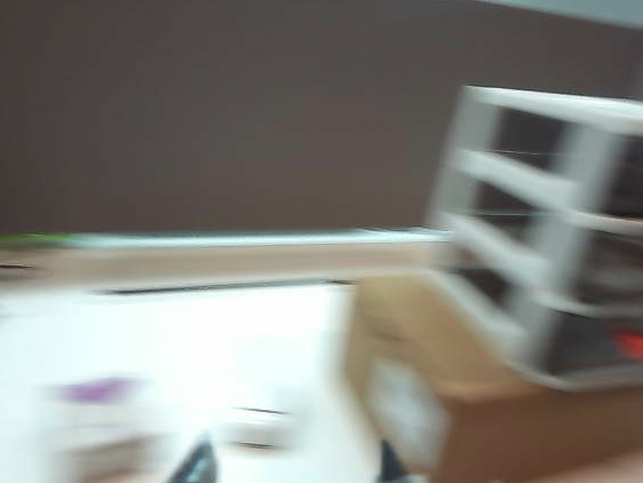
How much further from the camera does the table at (176, 342) appear to be than the brown cardboard box at (509, 422)?
17.3 centimeters
Report the depth value at the point at (324, 332).
51.8 centimeters
Could you estimate how far the point at (279, 350) is from the camera?
48.3 centimeters
Guess how far the point at (571, 45) is from the lens.
71.9 centimeters
distance from camera to the drawer at (566, 227)?
28.6 centimeters
